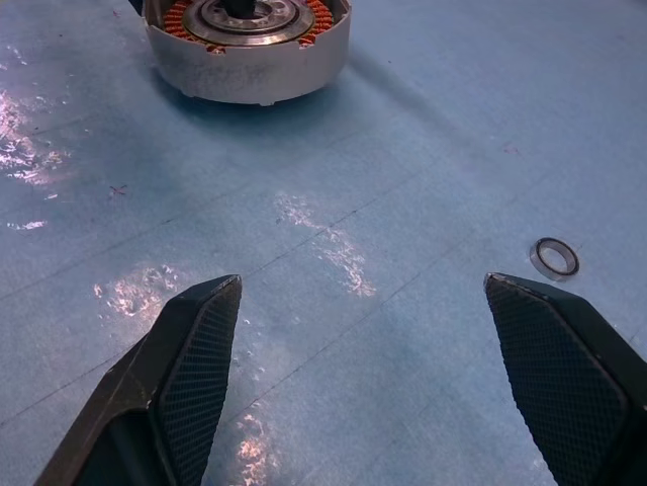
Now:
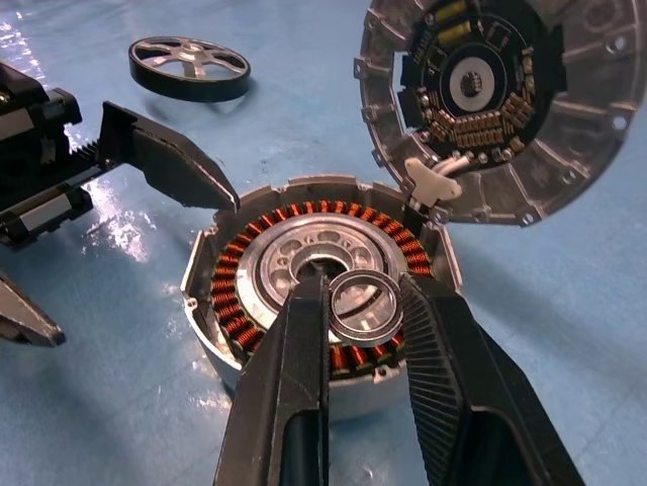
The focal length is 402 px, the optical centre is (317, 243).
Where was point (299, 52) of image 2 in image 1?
out of view
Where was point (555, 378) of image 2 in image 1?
[392, 241]
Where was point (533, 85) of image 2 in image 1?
out of view
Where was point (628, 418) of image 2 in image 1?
[437, 272]
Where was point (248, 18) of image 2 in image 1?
out of view
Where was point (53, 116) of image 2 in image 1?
out of view
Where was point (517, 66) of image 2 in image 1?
out of view
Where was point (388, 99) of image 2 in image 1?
out of view
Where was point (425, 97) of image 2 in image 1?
out of view
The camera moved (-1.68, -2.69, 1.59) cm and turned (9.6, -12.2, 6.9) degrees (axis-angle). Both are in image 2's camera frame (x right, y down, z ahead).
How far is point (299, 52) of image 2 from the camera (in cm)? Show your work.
In image 1: out of view, so can't triangulate
Depth ~ 35.2 cm
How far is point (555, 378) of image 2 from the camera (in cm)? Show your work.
In image 1: (392, 241)
Lens distortion: small
Corrected for the turn = (392, 241) rotated by (-9.6, 12.2, -6.9) degrees = (491, 296)
Disparity in y = 296 - 378 = -82 px
Pixels from centre = 296 - 243 = 53 px
Depth = (focal length * move down - pixels from centre * move ahead) / disparity = (402 * (-2.69) - 53 * 1.59) / (-82) = (-1081.38 - 84.27) / (-82) = -1165.65 / (-82) = 14.2 cm
